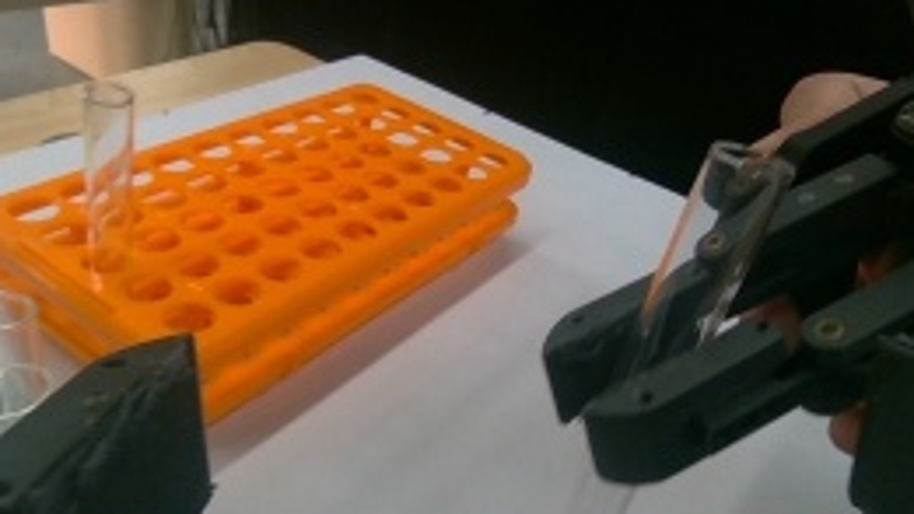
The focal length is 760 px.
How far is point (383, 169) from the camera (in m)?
0.37
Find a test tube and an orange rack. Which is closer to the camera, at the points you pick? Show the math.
Test tube: pixel (110, 120), depth ~ 23.7 cm
Orange rack: pixel (309, 208), depth ~ 33.8 cm
Compare the depths: 23.7 < 33.8
Closer: test tube
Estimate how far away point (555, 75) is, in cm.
119.0
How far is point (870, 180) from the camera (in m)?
0.17
